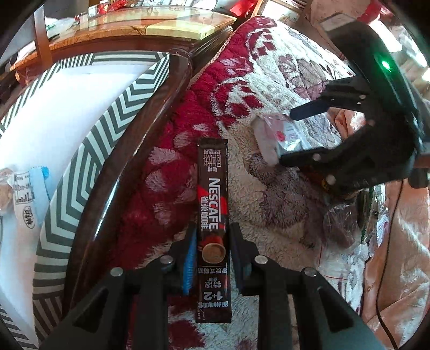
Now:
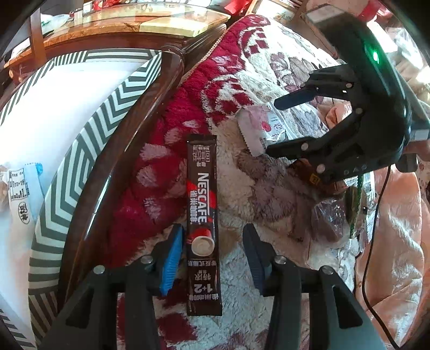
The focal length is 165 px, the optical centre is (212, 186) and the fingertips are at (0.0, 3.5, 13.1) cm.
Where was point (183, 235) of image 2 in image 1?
[196, 240]
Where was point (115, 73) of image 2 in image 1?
[122, 76]
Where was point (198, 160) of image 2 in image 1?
[209, 165]
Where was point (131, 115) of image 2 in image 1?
[140, 118]
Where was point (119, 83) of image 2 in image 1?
[127, 86]
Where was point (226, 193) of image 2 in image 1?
[237, 198]
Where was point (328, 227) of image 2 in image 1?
[340, 233]
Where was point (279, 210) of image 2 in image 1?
[291, 216]
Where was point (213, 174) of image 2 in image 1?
[225, 179]
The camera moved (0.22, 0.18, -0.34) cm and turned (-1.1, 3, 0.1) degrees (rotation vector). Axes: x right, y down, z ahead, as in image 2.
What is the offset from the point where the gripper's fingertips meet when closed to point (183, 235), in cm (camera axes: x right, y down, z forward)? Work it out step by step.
Match in image 1: (196, 240)
Lens distortion: small
Corrected for the turn = (196, 240) rotated by (1.1, -3, -0.1) degrees = (187, 237)
Disparity in x = 187 - 183 = 4 px, too small to triangulate
Estimated depth: about 11.9 cm
Right of the camera: about -2.2 cm
Down from the camera: about 3.7 cm
Offset = (right, down, depth) - fingertips = (-2.2, 3.7, 11.9) - (0.0, 3.5, 13.1) = (-2.2, 0.2, -1.2) cm
Between the fingers? maybe
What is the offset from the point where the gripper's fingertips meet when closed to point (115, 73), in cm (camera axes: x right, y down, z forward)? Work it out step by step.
Match in image 1: (122, 76)
Lens distortion: too large to triangulate
Estimated depth: about 15.2 cm
Right of the camera: about -12.8 cm
Down from the camera: about -14.9 cm
Offset = (right, down, depth) - fingertips = (-12.8, -14.9, 15.2) - (0.0, 3.5, 13.1) = (-12.8, -18.4, 2.1) cm
Between the fingers? no
